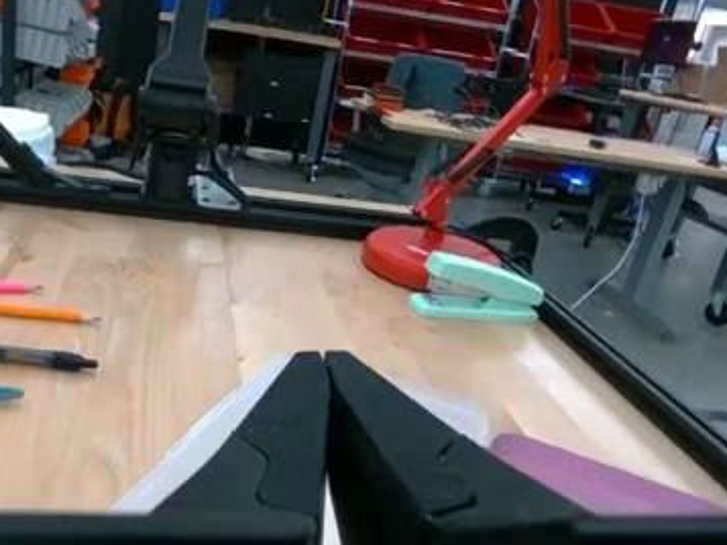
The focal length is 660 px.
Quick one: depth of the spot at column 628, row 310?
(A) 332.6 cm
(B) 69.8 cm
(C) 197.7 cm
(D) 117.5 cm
A
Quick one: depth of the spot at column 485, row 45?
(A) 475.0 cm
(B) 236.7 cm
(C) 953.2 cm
A
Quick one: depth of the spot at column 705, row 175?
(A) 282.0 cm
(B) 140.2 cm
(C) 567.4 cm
A
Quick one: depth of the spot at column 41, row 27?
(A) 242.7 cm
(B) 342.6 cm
A
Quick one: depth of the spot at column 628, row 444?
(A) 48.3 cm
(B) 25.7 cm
A
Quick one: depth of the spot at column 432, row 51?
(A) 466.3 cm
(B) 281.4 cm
A
